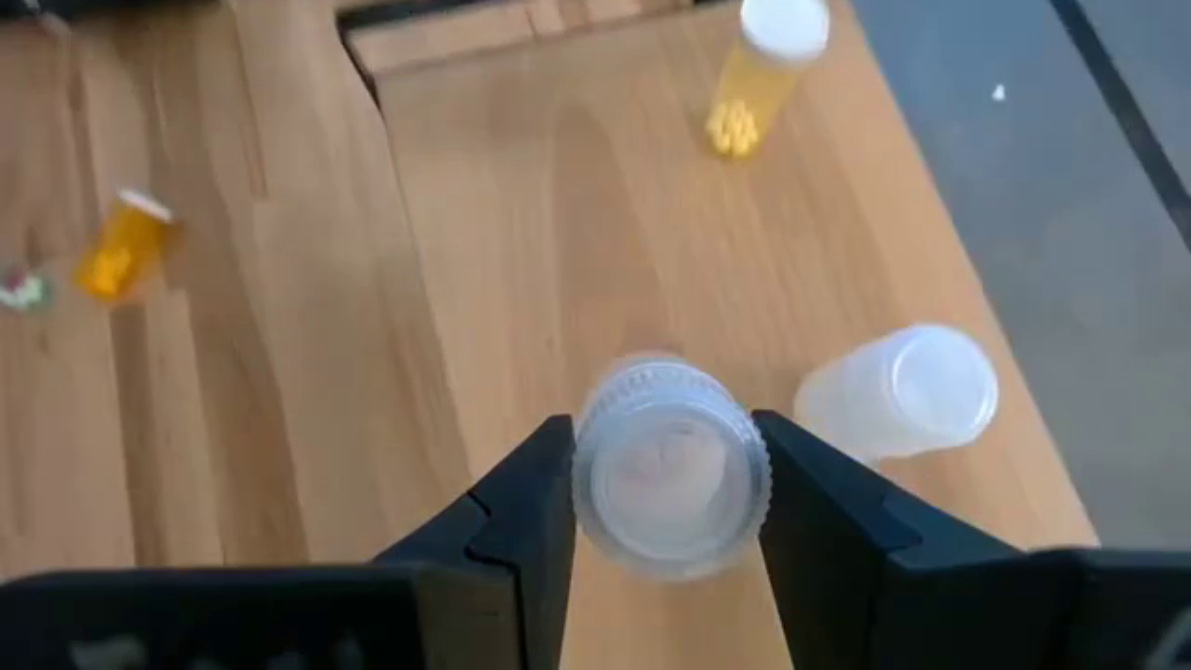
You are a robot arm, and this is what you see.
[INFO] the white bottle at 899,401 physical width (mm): 32
